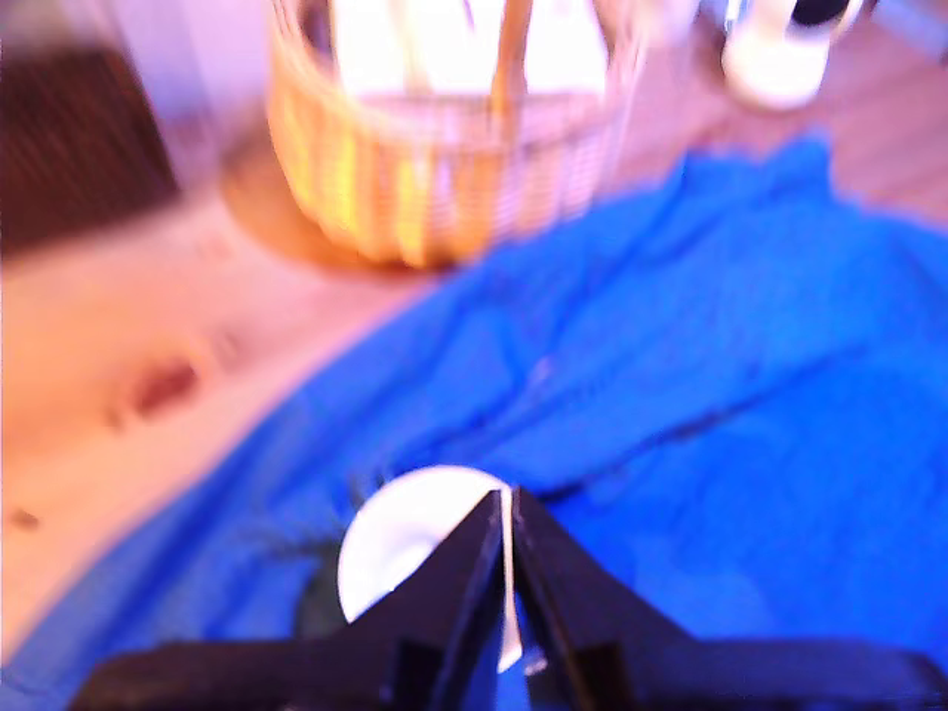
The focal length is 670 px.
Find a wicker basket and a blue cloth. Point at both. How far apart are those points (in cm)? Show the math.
Wicker basket: at (416, 181), depth: about 35.3 cm
Blue cloth: at (705, 366), depth: about 36.1 cm
Offset across the image: about 18.3 cm
Depth offset = 36.1 - 35.3 = 0.8 cm
Straight-line distance = sqrt(offset across the image^2 + depth offset^2) = sqrt(18.3^2 + 0.8^2) = 18.3 cm
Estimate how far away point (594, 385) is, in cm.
35.8
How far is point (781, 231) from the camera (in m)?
0.420
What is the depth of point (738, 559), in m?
0.349
